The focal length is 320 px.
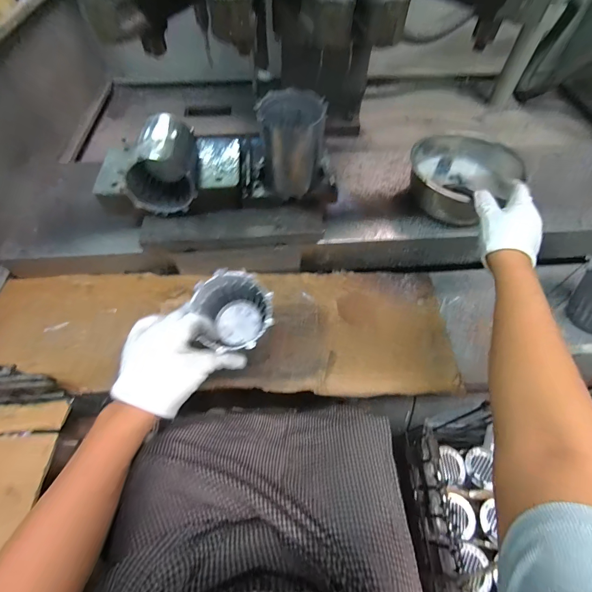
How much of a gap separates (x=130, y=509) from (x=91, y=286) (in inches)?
14.82

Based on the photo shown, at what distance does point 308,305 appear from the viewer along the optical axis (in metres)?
0.536

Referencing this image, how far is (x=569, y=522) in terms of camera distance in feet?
0.683

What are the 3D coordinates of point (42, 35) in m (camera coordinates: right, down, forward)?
(-0.586, -0.602, 0.739)

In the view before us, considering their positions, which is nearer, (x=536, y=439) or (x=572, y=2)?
(x=536, y=439)

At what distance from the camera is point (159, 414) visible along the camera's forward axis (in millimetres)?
323

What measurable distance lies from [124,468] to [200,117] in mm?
1025

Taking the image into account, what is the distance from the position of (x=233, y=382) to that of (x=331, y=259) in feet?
0.903

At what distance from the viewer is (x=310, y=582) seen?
379 mm

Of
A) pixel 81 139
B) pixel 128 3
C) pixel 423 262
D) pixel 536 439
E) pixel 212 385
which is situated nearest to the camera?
pixel 128 3

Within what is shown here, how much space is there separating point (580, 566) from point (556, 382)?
0.473 ft

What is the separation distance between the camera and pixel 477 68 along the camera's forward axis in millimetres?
991

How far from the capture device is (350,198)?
0.612m

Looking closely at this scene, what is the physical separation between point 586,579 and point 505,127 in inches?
45.01

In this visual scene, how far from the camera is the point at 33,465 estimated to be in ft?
1.337

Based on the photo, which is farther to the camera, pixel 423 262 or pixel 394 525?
pixel 423 262

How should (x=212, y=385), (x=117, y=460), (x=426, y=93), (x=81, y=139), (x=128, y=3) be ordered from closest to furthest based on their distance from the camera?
(x=128, y=3)
(x=117, y=460)
(x=212, y=385)
(x=81, y=139)
(x=426, y=93)

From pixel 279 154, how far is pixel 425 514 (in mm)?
812

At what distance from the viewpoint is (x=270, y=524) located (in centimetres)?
46.6

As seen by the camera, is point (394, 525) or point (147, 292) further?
point (147, 292)

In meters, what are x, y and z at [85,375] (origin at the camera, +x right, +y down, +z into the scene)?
(-0.310, 0.117, 0.470)

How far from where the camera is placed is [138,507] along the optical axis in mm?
509

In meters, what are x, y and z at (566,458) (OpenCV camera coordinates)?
(0.217, 0.130, 0.257)
